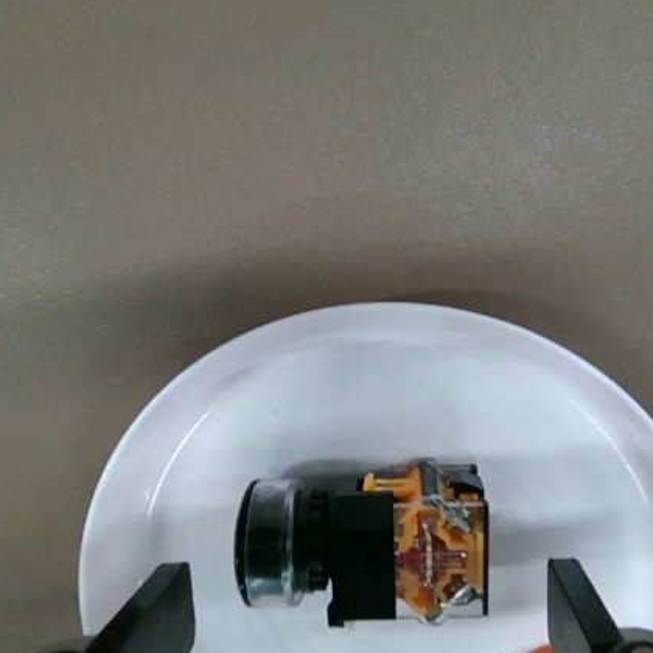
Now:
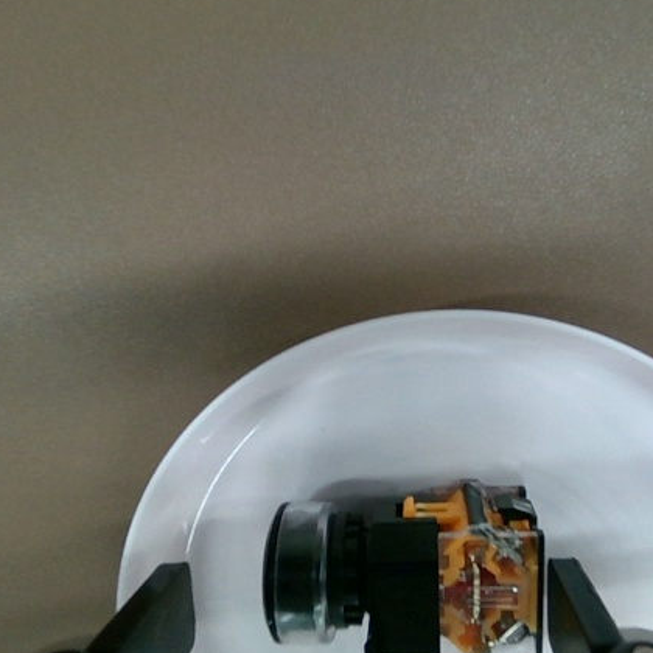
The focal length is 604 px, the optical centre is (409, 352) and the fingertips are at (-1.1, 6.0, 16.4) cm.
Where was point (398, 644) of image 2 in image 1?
[359, 606]
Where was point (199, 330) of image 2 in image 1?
[161, 318]
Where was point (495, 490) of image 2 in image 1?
[449, 468]
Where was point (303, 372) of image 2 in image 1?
[260, 357]
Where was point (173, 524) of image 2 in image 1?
[132, 502]
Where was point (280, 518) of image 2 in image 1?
[251, 493]
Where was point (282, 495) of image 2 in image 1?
[245, 471]
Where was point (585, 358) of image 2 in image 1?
[522, 354]
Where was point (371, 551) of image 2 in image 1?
[333, 522]
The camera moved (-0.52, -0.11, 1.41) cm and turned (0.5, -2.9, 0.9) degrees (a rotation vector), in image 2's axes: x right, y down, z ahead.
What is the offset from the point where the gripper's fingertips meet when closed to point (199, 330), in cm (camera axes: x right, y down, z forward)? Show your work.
Same point in image 1: (161, 318)
Lens distortion: small
Corrected for the turn = (161, 318) rotated by (-0.5, 2.9, -0.9) degrees = (196, 327)
Parallax in x = 196 - 199 = -3 px, too small to triangulate
Depth ≈ 16.5 cm
Right of the camera = (x - centre x) * depth / focal length = (199 - 409) * 16.5 / 604 = -5.7 cm
Down from the camera = (y - centre y) * depth / focal length = (330 - 352) * 16.5 / 604 = -0.6 cm
Offset = (right, down, depth) - fingertips = (-5.7, -0.6, 16.5) - (-1.1, 6.0, 16.4) = (-4.6, -6.6, 0.1) cm
If I closed now, would that point be between the fingertips? no
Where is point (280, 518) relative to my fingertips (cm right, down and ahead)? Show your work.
Same point in image 1: (251, 493)
Lens distortion: small
Corrected for the turn = (251, 493) rotated by (-0.5, 2.9, -0.9) degrees = (285, 499)
Parallax in y = 499 - 518 = -19 px
Pixels from centre = 499 - 352 = 147 px
Depth = (focal length * move down - pixels from centre * move ahead) / parallax = (604 * (-0.11) - 147 * 1.41) / (-19) = (-66.44 - 207.27) / (-19) = -273.71 / (-19) = 14.4 cm
Right of the camera = (x - centre x) * depth / focal length = (280 - 409) * 14.4 / 604 = -3.1 cm
Down from the camera = (y - centre y) * depth / focal length = (518 - 352) * 14.4 / 604 = 4.0 cm
Offset = (right, down, depth) - fingertips = (-3.1, 4.0, 14.4) - (-1.1, 6.0, 16.4) = (-2.0, -2.0, -2.0) cm
If I closed now, would that point be between the fingertips? no
